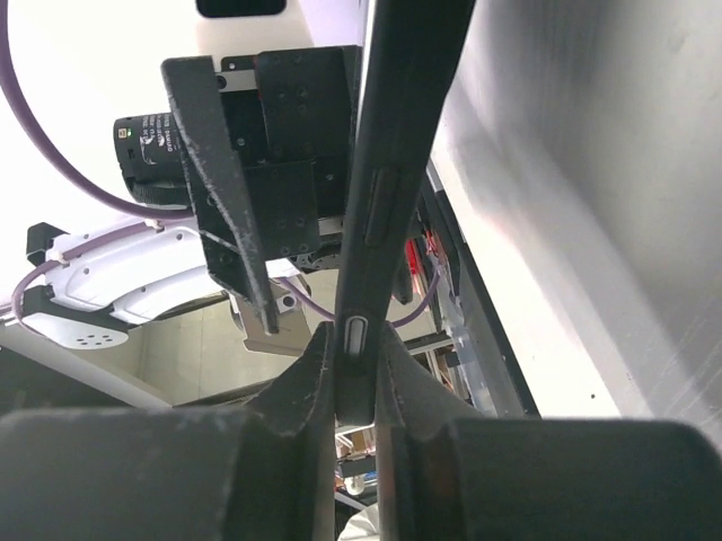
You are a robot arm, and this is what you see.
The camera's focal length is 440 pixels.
Query: I need to know which of pixel x=676, y=27 and pixel x=340, y=175 is farther from the camera.
Result: pixel x=340, y=175
Query: What is the distance between the camera and pixel x=244, y=396? (in cm)
Result: 287.9 cm
Query: Is pixel x=182, y=109 or is pixel x=577, y=256 the farther one from the camera?
Result: pixel x=182, y=109
Query: Let me know the depth of pixel x=254, y=63. (in cm)
Result: 20.1 cm
Query: what depth is pixel x=505, y=276 at
(in cm)
Result: 21.5 cm
Query: Taking depth into account, what's the distance between pixel x=505, y=276 and pixel x=577, y=256? (in cm)
Result: 9.9 cm
